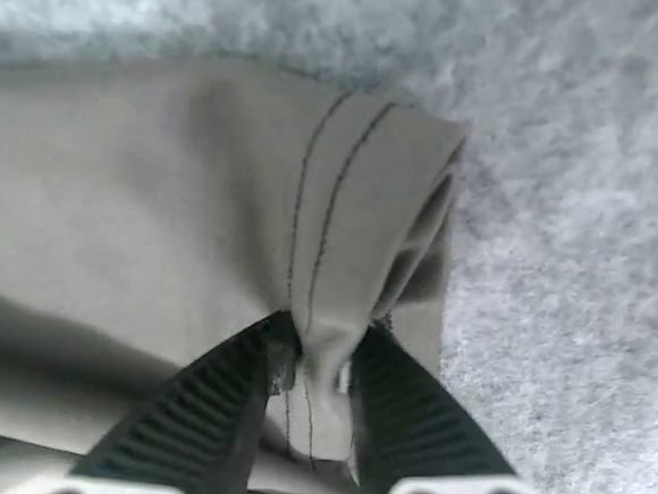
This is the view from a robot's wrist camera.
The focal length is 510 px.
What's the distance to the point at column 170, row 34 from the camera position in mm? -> Approx. 85 mm
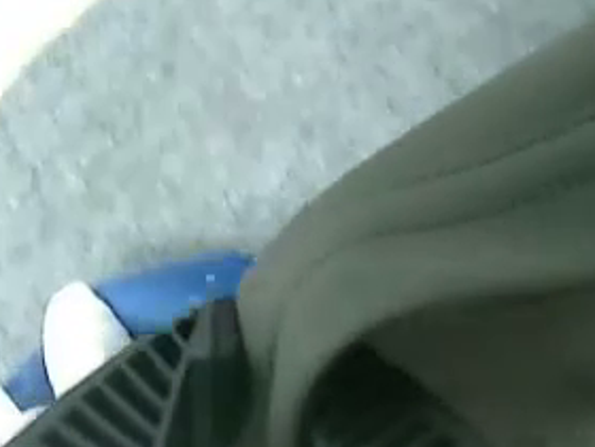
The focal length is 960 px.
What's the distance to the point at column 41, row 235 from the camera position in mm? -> Approx. 391 mm
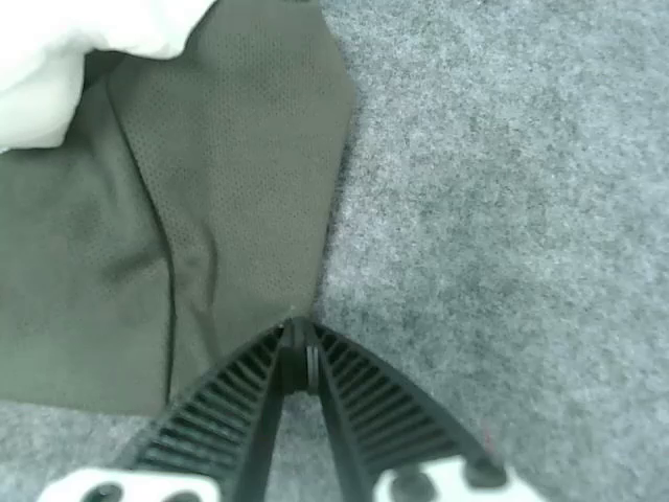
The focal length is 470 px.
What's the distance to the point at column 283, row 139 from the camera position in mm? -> Approx. 141 mm
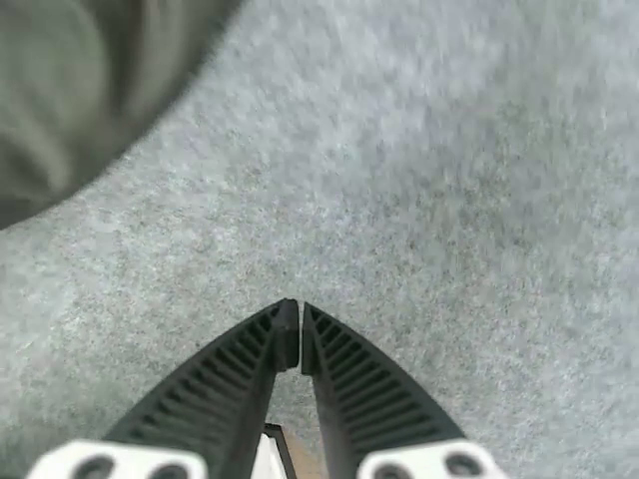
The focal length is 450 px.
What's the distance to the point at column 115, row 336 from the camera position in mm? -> Approx. 219 mm
